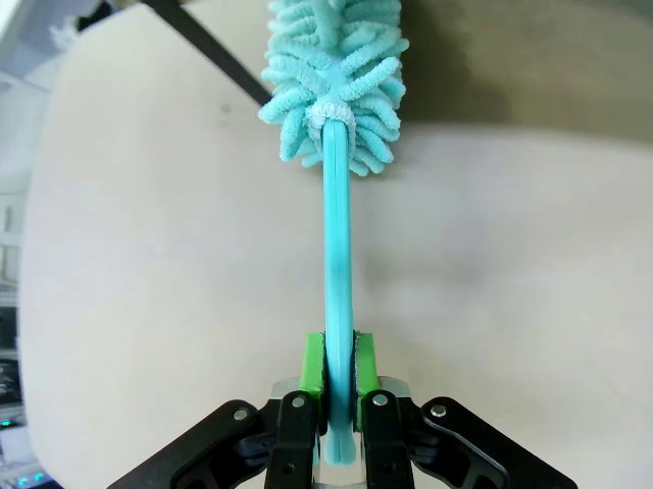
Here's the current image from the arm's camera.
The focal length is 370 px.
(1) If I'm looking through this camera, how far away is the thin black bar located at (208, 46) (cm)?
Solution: 11.9
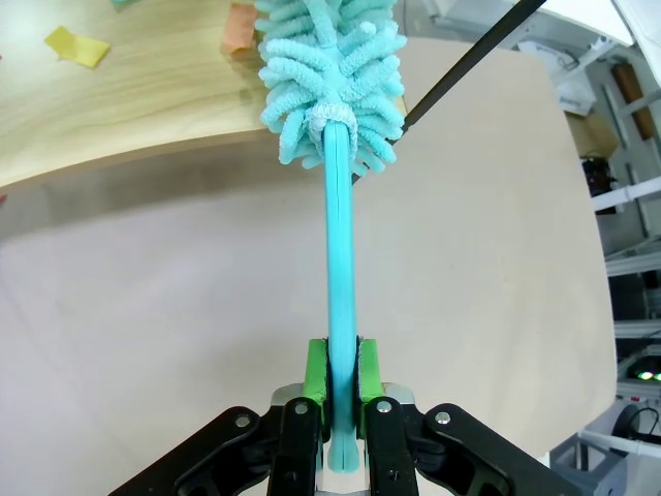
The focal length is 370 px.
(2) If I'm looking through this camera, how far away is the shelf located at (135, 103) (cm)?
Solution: 18.6
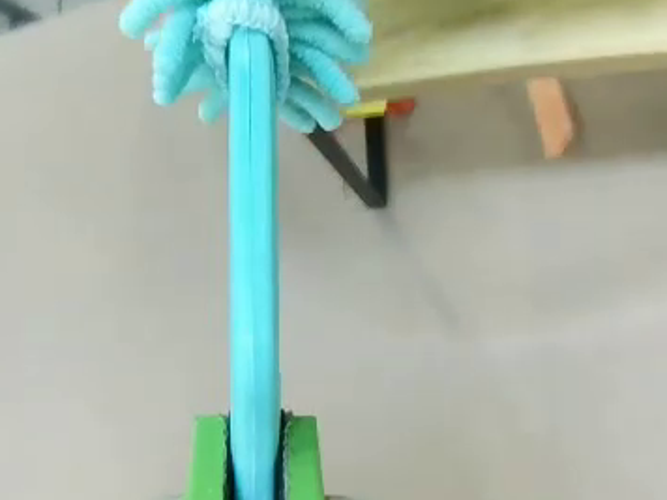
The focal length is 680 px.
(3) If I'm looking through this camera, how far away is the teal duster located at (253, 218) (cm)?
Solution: 13.4
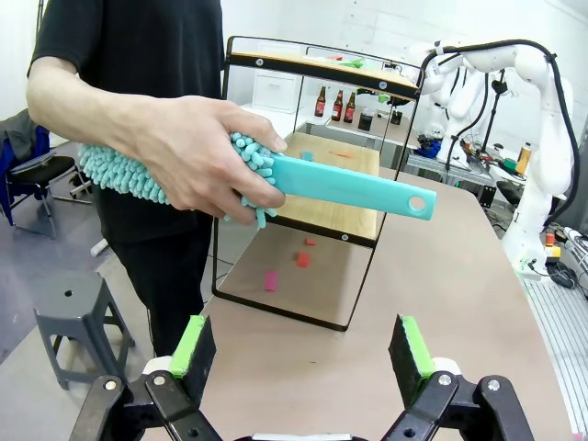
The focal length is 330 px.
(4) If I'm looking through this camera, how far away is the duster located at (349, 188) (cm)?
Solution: 26.6
